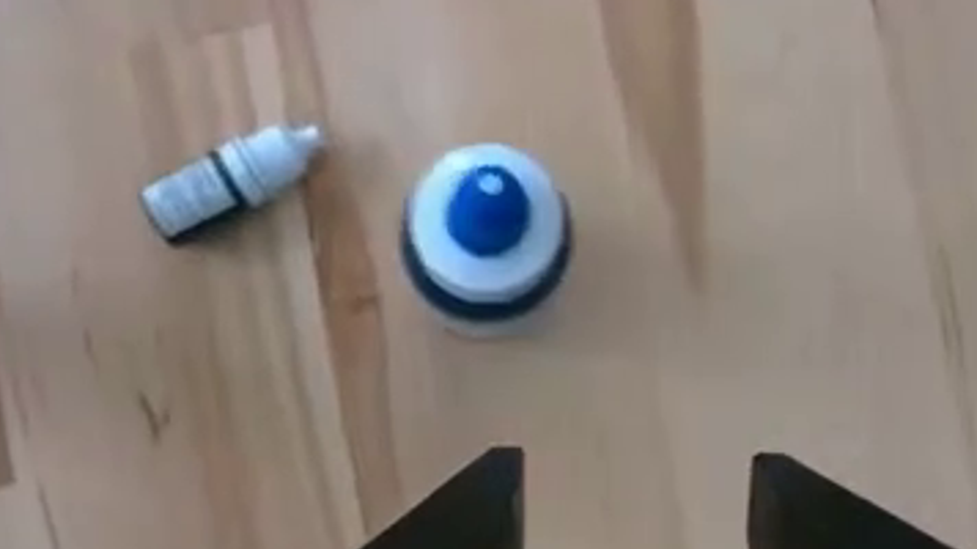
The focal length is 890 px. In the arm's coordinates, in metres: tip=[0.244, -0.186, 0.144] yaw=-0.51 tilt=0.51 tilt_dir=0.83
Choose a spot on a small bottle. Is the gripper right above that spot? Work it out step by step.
Small bottle: pixel (256, 166)
Spot straight below the gripper: (544, 484)
Gap right in the image ~ -0.080 m
Gap up in the image ~ 0.084 m
Image right, in the arm's axes = (cos(yaw), sin(yaw)) = (cos(-0.51), sin(-0.51)) = (0.873, -0.488)
Image up, in the arm's axes = (-sin(yaw), cos(yaw)) = (0.488, 0.873)
Move = gap right * image right + gap up * image up = -0.080 * (0.873, -0.488) + 0.084 * (0.488, 0.873) = (-0.029, 0.112) m
Target = tip + move = (0.244, -0.186) + (-0.029, 0.112) = (0.215, -0.074) m
Distance to move = sqrt((-0.029)**2 + 0.112**2) = 0.116 m
Lined up (within 0.02 m)? 0.116 >= 0.02, so no
